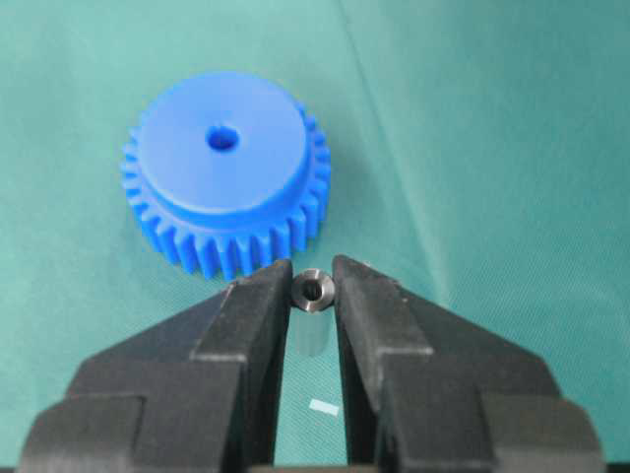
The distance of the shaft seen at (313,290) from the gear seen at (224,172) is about 0.102 m.
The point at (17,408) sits 0.246 m from the camera.
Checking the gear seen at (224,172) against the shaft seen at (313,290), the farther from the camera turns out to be the gear.
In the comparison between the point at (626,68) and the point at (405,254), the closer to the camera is the point at (405,254).
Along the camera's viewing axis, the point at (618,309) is 0.270 m out.
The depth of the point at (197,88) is 0.265 m.
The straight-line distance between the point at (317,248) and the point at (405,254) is 0.038 m.
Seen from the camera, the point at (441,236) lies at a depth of 0.282 m.
